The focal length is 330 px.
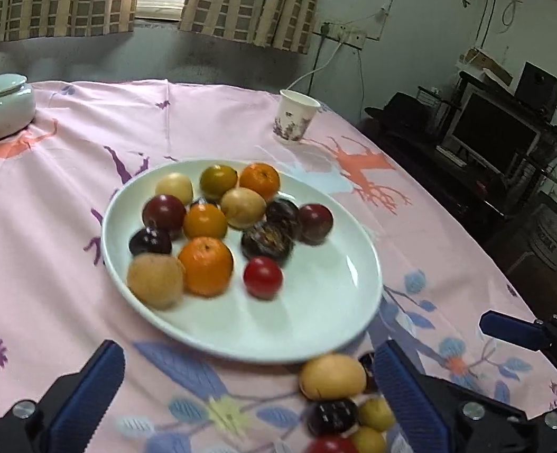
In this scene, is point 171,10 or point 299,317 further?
point 171,10

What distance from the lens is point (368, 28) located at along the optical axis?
119.9 centimetres

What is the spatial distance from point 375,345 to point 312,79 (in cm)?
122.8

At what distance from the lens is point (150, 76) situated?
3.381 feet

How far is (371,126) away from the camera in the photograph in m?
1.449

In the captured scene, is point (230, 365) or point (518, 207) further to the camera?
point (518, 207)

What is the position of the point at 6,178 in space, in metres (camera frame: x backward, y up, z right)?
(-0.290, 0.067, -0.328)

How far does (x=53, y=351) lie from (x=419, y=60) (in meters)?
1.730

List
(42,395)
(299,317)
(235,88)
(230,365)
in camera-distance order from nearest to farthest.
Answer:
1. (42,395)
2. (230,365)
3. (299,317)
4. (235,88)

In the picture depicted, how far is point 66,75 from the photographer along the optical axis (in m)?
0.887

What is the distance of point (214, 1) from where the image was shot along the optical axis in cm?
86.6

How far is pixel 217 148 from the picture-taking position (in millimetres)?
475

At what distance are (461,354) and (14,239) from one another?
45.5cm

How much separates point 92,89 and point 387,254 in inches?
24.88

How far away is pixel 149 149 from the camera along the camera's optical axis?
0.422 m

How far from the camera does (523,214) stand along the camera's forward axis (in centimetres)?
78.6

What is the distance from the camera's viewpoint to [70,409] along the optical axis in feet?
0.208

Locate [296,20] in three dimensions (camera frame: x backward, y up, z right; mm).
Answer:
(-979, 726, 80)

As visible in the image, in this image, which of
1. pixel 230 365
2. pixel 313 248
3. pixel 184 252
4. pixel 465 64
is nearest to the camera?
pixel 230 365

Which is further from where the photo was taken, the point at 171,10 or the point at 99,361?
the point at 171,10

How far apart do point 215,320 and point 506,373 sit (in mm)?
313

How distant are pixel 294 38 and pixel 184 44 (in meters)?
0.391

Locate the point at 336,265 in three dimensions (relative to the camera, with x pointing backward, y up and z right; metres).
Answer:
(-0.327, -0.039, 0.060)
